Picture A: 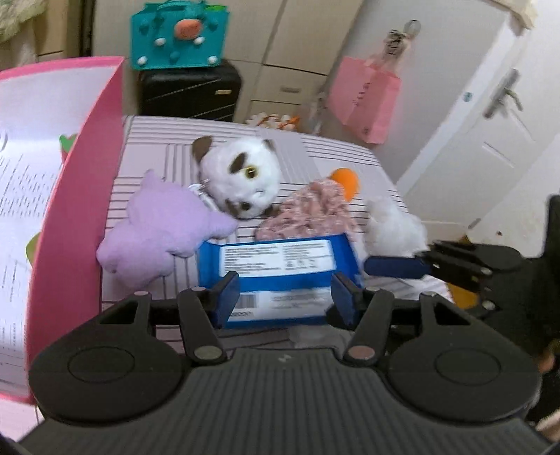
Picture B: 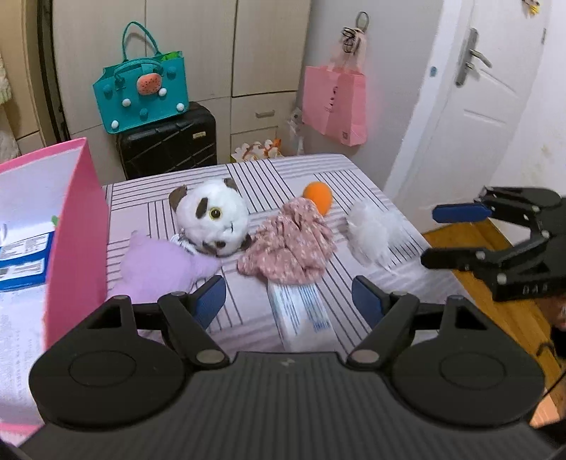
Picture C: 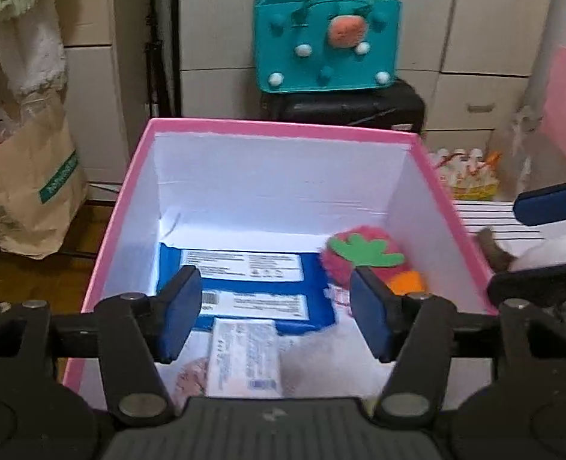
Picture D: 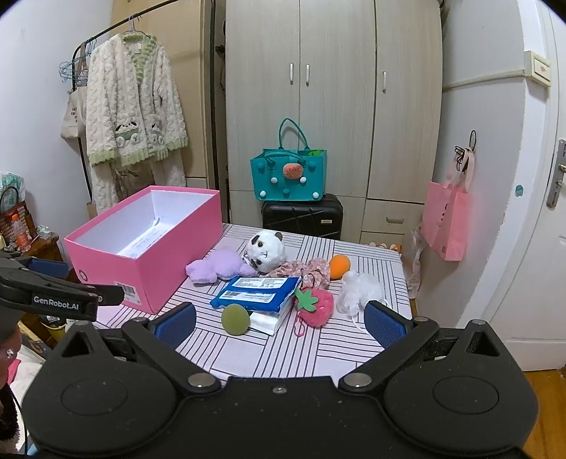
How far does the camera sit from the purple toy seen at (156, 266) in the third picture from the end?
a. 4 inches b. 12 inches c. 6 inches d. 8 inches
d
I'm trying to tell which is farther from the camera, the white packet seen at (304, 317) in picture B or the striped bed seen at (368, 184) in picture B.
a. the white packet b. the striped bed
b
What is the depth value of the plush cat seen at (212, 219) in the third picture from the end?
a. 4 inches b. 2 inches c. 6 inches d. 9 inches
d
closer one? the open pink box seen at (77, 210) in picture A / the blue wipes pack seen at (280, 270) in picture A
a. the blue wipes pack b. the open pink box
b
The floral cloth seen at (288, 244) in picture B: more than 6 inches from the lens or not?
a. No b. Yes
b
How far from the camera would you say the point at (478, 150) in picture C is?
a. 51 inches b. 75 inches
a
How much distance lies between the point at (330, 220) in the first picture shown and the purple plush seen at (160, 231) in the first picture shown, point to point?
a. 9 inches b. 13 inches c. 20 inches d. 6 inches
d
